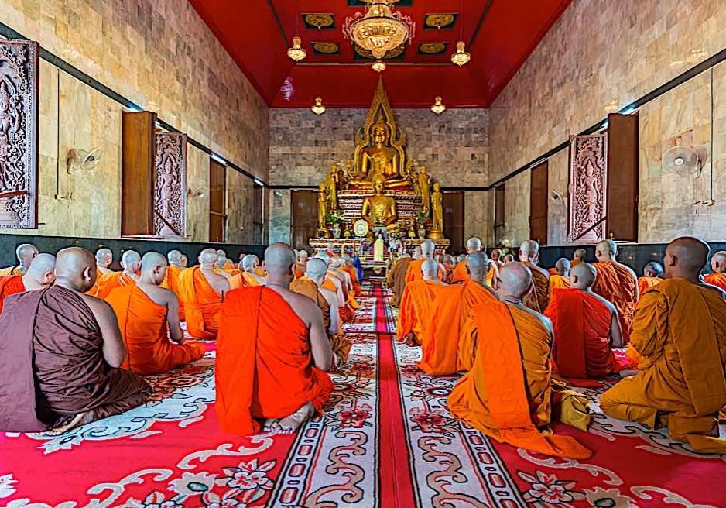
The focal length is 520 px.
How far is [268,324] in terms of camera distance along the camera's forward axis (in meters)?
3.34

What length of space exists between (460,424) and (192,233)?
9.39 metres

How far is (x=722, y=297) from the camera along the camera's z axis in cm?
330

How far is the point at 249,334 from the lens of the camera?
10.9 feet

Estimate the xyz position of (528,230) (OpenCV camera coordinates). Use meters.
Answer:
(4.50, -0.64, 14.14)

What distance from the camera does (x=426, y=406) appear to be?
3.90 metres

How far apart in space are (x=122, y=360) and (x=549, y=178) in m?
11.2

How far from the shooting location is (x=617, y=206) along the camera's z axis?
27.8 feet

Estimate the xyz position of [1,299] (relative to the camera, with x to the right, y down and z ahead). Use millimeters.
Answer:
(-3236, 406, 4649)

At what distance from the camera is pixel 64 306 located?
10.5ft

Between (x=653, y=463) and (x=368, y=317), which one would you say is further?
(x=368, y=317)

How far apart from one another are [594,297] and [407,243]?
12.9 meters

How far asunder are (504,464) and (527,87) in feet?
44.4

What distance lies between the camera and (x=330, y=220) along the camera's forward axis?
1855 cm

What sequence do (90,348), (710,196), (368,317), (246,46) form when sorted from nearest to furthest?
(90,348) → (710,196) → (368,317) → (246,46)

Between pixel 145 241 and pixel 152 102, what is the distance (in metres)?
2.61

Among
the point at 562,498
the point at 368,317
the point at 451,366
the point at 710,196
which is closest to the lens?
the point at 562,498

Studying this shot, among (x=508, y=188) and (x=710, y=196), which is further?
(x=508, y=188)

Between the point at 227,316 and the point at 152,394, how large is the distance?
1.24m

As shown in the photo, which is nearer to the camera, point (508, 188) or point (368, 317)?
point (368, 317)

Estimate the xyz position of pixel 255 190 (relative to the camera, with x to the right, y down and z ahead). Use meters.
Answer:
(-3.71, -2.17, 17.83)

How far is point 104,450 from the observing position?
2.96m

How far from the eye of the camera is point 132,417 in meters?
3.55
